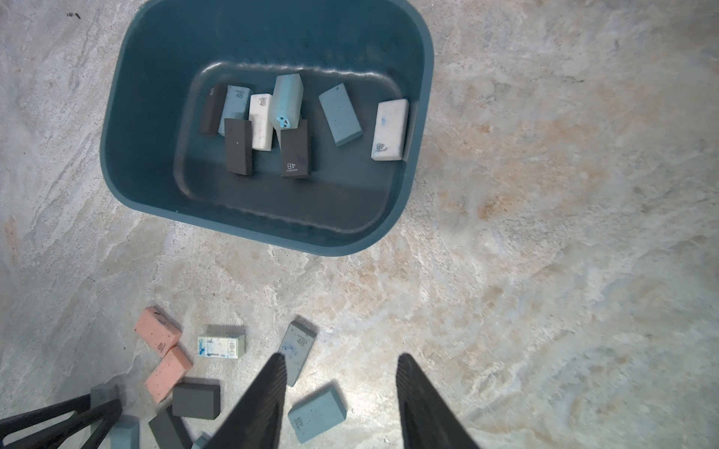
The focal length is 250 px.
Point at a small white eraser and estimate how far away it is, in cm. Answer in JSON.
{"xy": [390, 127], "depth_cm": 20.4}
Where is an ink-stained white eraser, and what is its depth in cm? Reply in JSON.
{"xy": [213, 347], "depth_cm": 22.8}
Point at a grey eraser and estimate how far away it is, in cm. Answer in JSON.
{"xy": [196, 398], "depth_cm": 23.1}
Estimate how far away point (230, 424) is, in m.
0.064
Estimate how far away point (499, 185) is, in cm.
19.9
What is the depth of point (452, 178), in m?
0.207
